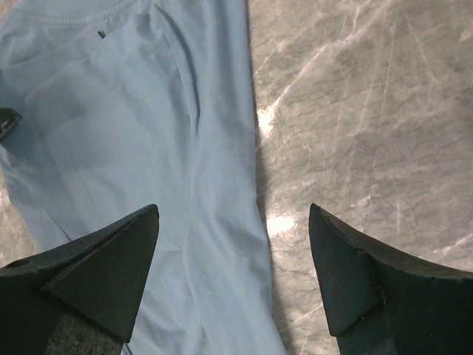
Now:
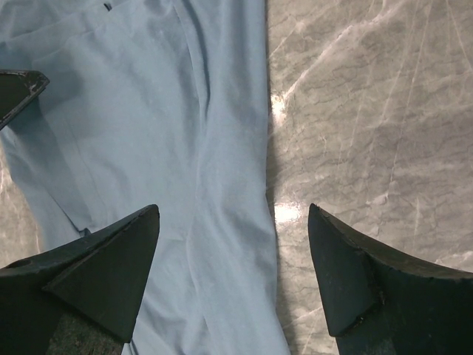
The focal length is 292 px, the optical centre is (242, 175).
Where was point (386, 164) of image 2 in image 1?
[367, 169]
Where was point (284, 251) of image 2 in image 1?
[277, 256]
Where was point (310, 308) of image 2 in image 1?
[305, 311]
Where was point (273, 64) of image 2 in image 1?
[258, 81]
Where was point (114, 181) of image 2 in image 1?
[111, 197]
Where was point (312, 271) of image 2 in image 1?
[304, 273]
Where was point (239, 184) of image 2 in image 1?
[231, 194]
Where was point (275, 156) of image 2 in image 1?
[264, 166]
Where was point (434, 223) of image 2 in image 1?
[414, 222]
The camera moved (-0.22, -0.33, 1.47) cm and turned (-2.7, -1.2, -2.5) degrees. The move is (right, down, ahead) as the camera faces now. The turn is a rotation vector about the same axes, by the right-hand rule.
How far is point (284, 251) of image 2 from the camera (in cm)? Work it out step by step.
In image 1: (277, 256)
Lens distortion: small
Without the rotation = (277, 256) rotated by (2.7, 1.2, 2.5) degrees = (280, 243)
Disparity in y = 243 - 251 = -8 px, too small to triangulate
Estimated depth ≈ 26.4 cm
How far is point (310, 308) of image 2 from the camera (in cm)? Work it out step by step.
In image 1: (305, 311)
Lens distortion: small
Without the rotation = (305, 311) rotated by (2.7, 1.2, 2.5) degrees = (304, 298)
Disparity in y = 298 - 308 = -10 px
Pixels from centre = 298 - 175 = 123 px
Depth = (focal length × move down - pixels from centre × move ahead) / disparity = (292 × (-0.33) - 123 × 1.47) / (-10) = (-96.36 - 180.81) / (-10) = -277.17 / (-10) = 27.7 cm
